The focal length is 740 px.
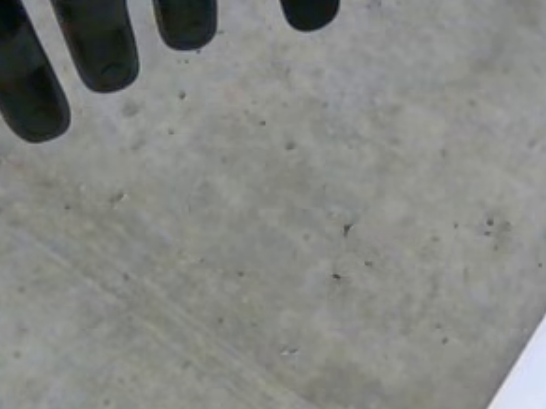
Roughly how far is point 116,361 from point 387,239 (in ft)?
0.73

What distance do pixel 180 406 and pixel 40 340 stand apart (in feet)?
0.35

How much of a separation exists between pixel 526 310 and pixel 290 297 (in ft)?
0.62

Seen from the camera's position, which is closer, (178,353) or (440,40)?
(178,353)

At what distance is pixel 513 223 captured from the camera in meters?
0.58

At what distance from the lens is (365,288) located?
0.56 metres

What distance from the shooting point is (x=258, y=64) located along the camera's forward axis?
600 mm

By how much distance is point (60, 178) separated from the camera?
0.55m

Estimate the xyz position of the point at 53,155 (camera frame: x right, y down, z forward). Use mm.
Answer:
(-160, -34, 559)

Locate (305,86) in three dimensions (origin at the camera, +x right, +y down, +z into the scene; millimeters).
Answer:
(27, -92, 599)

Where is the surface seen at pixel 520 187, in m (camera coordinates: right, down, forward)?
(0.203, -0.014, 0.595)

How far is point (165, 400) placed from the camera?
20.22 inches

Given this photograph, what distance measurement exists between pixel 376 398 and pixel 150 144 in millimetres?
255

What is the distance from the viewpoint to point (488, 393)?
539mm

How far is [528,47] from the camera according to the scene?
635 millimetres

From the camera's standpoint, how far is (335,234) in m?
0.56

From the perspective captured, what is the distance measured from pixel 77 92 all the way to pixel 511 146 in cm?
34.5

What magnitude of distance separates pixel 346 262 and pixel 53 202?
220 millimetres

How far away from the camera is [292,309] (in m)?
0.54
